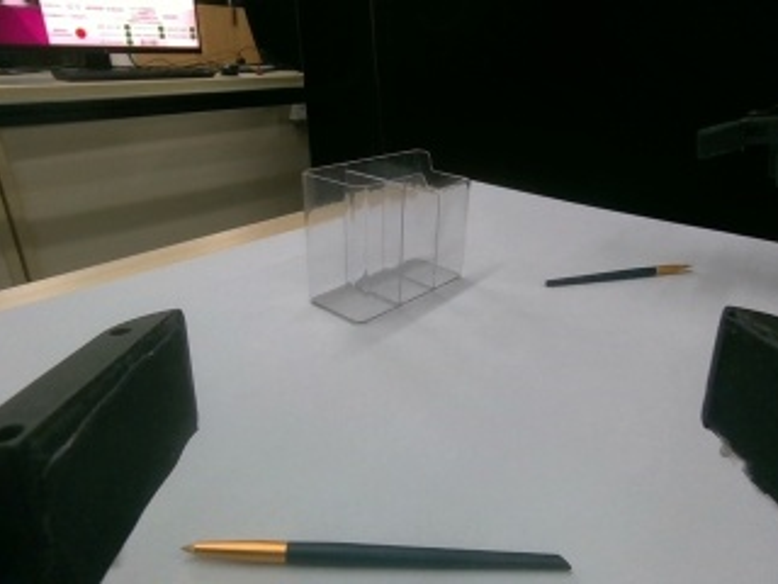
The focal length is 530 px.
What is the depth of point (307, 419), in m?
0.282
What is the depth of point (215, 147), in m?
1.705
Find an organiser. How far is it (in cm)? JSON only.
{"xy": [382, 205], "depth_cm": 35.3}
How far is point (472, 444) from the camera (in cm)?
26.8
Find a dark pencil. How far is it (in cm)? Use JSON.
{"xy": [677, 268], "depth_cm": 47.4}
